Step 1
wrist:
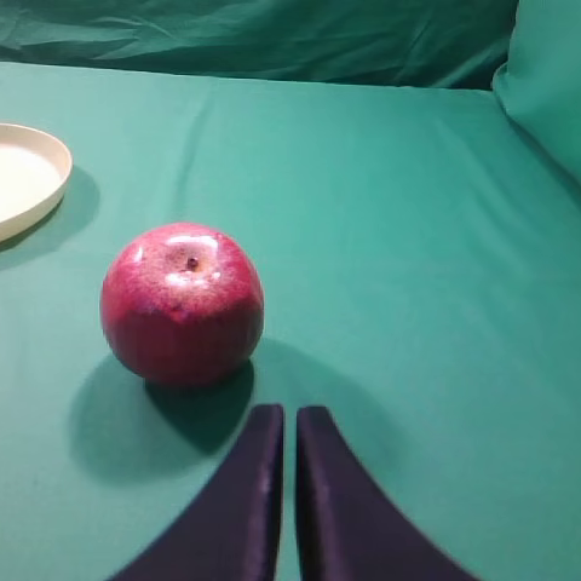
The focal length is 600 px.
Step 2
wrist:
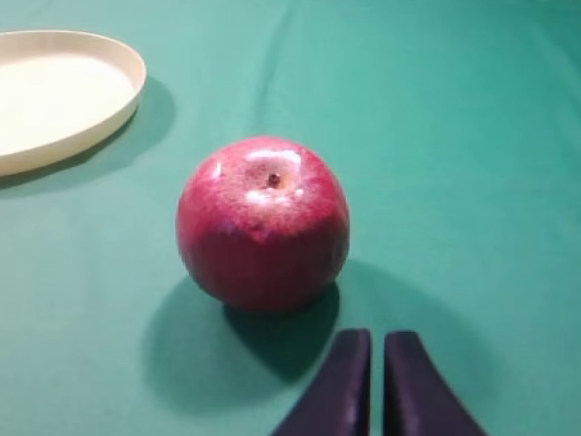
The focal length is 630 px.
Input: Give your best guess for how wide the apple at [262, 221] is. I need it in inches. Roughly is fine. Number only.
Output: 3
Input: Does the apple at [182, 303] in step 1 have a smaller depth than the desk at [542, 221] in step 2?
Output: yes
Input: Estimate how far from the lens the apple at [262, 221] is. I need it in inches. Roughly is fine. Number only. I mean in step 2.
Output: 10
